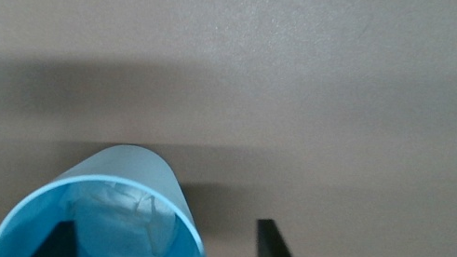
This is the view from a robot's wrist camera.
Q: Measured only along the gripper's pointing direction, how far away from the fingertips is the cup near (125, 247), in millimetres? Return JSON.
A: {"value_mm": 30}
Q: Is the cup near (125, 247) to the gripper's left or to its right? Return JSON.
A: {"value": "left"}
